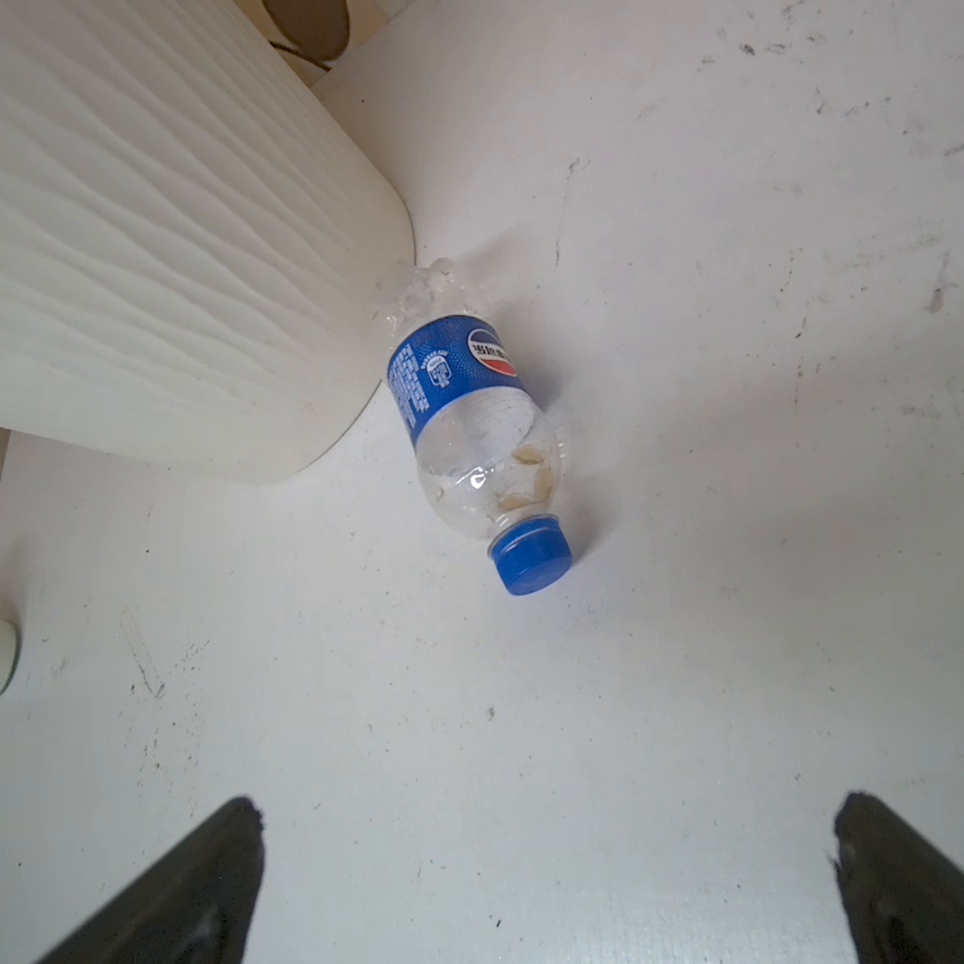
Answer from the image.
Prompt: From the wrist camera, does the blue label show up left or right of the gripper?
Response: left

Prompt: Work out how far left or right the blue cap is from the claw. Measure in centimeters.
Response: left: 0.8 cm

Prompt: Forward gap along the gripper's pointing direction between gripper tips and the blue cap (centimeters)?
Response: 13.2 cm

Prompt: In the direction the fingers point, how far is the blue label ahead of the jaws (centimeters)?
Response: 18.0 cm

